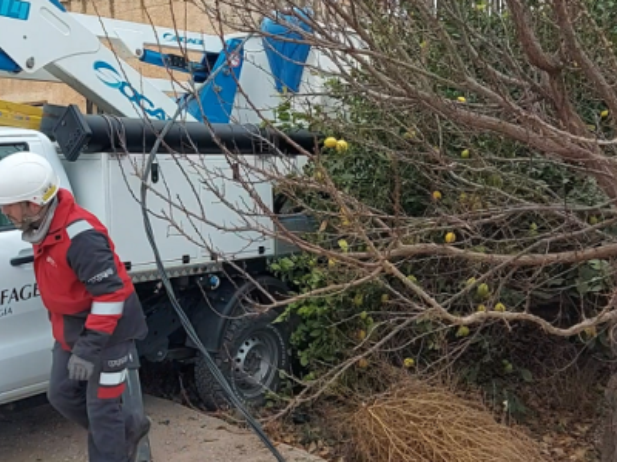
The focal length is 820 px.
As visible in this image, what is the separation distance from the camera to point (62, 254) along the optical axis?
375cm

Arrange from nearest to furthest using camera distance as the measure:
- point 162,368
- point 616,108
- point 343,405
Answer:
point 616,108 → point 343,405 → point 162,368

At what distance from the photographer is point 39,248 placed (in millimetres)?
3826

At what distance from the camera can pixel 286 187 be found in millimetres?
3608

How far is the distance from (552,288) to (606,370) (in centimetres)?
147

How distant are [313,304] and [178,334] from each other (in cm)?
96

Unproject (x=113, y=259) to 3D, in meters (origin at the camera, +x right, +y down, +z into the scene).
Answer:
(-0.90, 0.13, 3.76)

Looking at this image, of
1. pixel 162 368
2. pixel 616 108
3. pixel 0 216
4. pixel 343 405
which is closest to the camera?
pixel 616 108

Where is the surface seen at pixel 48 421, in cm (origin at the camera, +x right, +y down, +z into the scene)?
(-170, 125, 533)

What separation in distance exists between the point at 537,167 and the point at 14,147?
307 centimetres

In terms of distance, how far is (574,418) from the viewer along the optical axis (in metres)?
5.92

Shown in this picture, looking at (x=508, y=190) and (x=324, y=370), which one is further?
(x=324, y=370)

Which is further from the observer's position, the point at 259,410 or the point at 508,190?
the point at 259,410

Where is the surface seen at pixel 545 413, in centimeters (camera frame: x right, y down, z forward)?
(170, 131, 597)

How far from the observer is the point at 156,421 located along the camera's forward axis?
529cm

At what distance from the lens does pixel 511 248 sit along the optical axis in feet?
14.7

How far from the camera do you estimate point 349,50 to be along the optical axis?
269cm

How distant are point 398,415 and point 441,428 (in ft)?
0.84

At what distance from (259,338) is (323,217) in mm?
1702

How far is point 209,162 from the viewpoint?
207 inches

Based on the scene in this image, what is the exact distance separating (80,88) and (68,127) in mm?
1047

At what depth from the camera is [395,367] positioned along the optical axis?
5243 mm

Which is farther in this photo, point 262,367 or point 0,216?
point 262,367
